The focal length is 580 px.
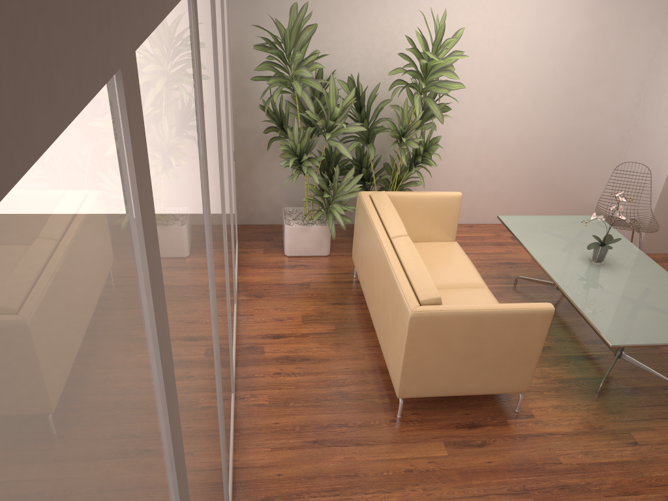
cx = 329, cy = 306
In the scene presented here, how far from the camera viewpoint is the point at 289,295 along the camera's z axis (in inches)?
187

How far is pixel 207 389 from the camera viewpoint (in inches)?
67.5

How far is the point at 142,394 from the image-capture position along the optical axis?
2.40ft

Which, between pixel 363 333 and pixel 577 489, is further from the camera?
pixel 363 333

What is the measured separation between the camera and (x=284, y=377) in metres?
3.88

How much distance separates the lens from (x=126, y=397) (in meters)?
0.64

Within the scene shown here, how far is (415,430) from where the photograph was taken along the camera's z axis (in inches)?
139

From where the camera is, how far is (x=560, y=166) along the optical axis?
592cm

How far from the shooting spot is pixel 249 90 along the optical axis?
5.15 meters

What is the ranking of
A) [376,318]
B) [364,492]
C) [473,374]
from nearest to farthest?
1. [364,492]
2. [473,374]
3. [376,318]

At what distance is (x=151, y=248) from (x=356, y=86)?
4889mm

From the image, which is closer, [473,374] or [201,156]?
[201,156]

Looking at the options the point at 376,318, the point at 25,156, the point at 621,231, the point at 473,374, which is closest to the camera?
the point at 25,156

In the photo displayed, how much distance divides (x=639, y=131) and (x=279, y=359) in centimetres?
433

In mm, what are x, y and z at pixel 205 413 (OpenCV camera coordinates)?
(-352, 303, 1632)

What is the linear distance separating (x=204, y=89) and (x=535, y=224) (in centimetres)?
369

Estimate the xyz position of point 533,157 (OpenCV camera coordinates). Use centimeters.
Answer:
(206, -151, 583)

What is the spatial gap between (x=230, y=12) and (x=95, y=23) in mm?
4844

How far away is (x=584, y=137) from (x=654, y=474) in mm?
3688

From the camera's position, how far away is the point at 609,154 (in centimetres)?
592

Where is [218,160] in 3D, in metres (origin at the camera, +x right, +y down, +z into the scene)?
(-0.49, -0.64, 2.53)

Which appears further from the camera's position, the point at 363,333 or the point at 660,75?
the point at 660,75

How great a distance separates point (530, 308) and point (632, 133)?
3.61 meters
